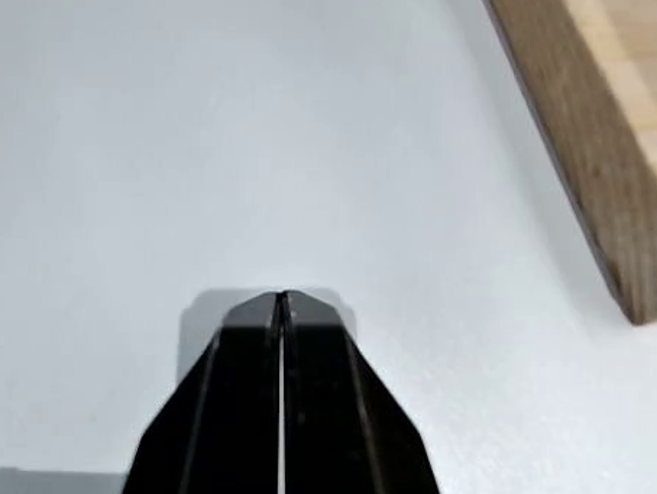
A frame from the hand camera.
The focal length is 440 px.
<question>How far is the surface at 394,271 from me, looking through this camera? A rough figure will do.</question>
<answer>roughly 110 millimeters</answer>
<question>Guess how far the surface at 57,458 is from the lens. A rough figure will do.</question>
<answer>roughly 92 millimeters</answer>
<question>how far away is the surface at 579,403 from the camera in this shot
A rough figure will do.</question>
<answer>roughly 97 millimeters</answer>
<question>the depth at the surface at 107,209? A rough figure will do.</question>
<answer>roughly 117 millimeters</answer>
<question>How far away does the surface at 612,151 sit from the point where this was shot? A rough figure will do.</question>
<answer>roughly 101 millimeters</answer>
